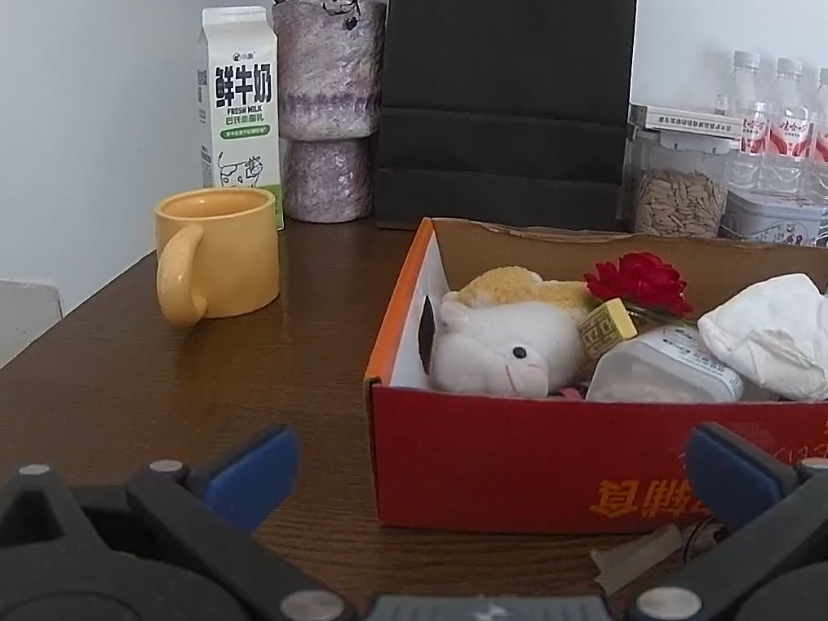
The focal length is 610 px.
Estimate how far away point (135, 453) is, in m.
0.262
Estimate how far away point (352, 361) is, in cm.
37.2
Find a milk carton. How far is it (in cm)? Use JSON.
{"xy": [240, 47], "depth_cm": 52.5}
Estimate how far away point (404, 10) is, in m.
0.572
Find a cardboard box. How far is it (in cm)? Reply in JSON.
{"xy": [480, 464], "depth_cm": 22.2}
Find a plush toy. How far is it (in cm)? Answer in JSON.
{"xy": [502, 350], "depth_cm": 28.6}
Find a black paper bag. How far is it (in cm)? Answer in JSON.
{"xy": [506, 47], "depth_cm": 58.4}
